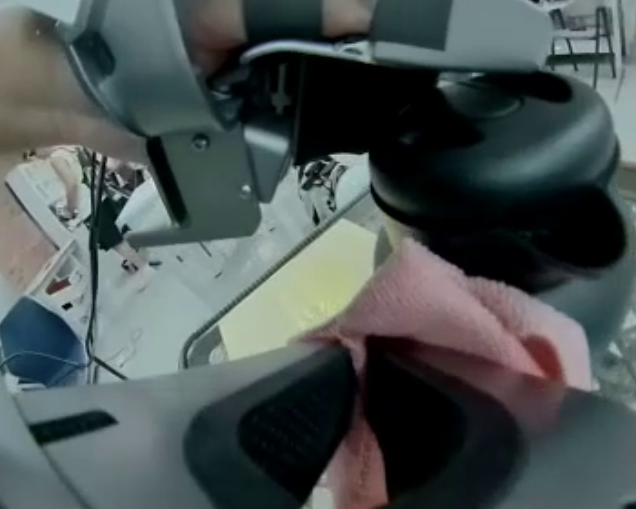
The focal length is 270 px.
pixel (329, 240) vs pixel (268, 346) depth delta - 82 mm
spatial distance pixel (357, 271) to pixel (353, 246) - 46 mm
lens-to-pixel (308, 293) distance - 324 mm
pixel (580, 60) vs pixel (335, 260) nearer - Pixel (335, 260)
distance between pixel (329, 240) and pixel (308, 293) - 88 mm
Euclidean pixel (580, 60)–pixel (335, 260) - 3230 mm
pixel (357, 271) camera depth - 310 mm
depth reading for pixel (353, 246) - 344 mm
